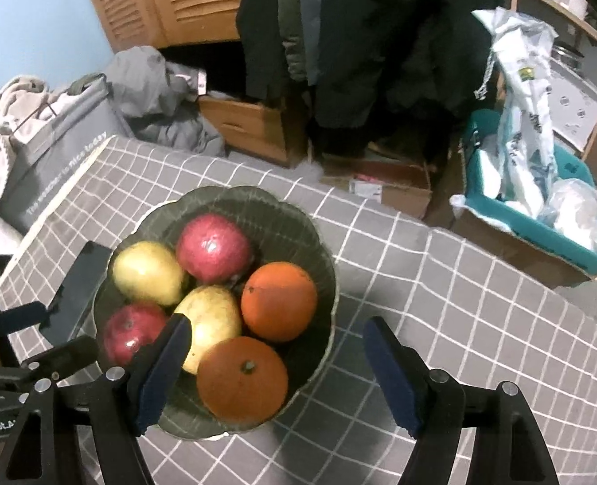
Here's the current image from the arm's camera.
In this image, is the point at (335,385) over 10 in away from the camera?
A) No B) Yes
A
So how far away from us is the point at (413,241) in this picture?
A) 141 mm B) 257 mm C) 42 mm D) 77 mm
B
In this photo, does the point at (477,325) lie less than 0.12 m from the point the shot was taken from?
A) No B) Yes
A
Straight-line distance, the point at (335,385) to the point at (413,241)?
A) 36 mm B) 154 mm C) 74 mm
B
